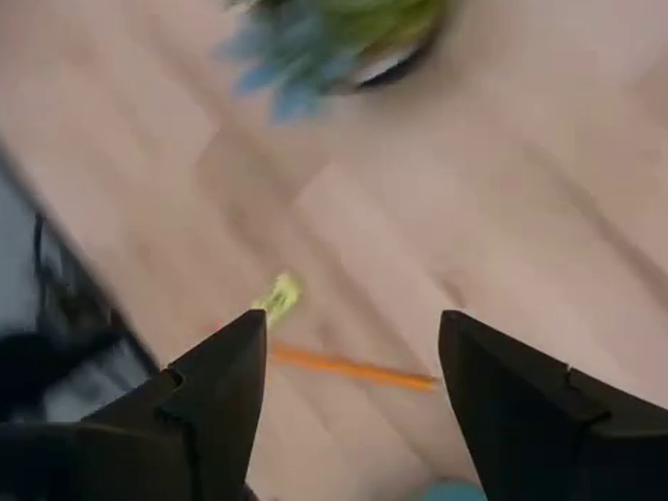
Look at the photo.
- How far do the arm's fingertips sit from the orange pencil at pixel (353, 367) in m? No need to be exact.
- roughly 0.22 meters
- How far do the arm's fingertips sit from the yellow eraser at pixel (278, 297) in m? No need to be exact.
- roughly 0.23 meters
